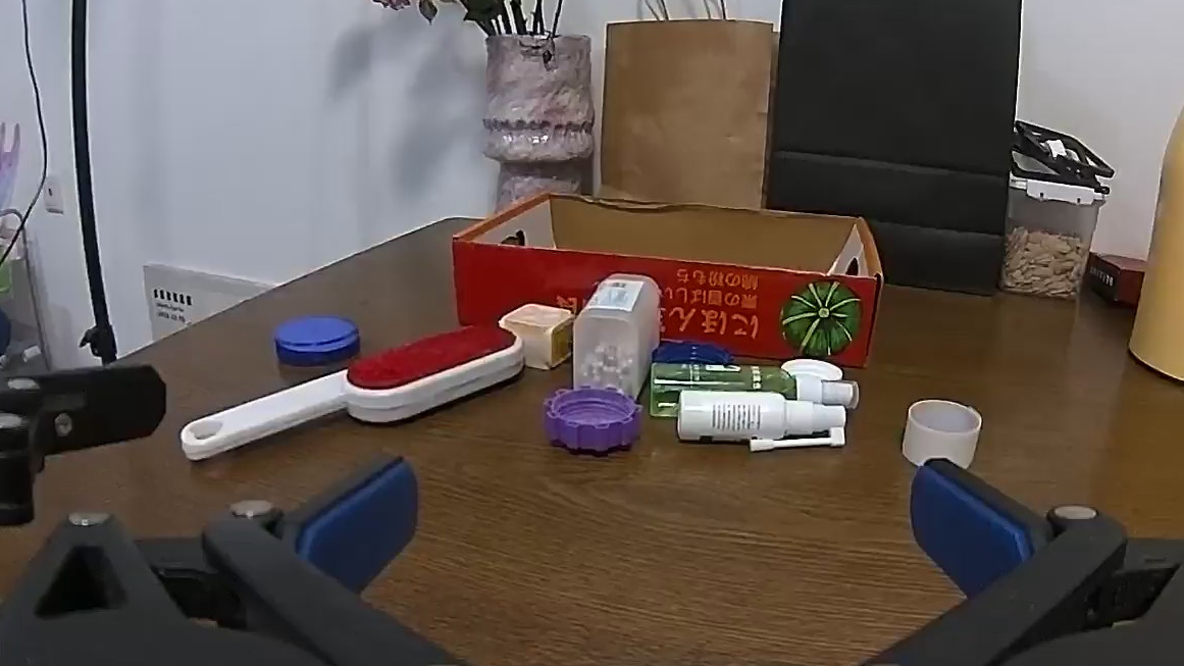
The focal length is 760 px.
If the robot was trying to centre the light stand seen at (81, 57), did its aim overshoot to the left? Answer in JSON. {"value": "no"}
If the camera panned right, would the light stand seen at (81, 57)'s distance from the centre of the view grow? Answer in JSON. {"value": "yes"}
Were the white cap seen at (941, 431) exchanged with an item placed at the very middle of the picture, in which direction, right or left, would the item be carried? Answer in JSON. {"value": "right"}
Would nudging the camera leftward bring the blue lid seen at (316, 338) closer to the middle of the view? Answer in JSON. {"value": "yes"}
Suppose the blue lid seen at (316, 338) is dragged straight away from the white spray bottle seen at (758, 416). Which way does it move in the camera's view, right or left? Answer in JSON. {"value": "left"}
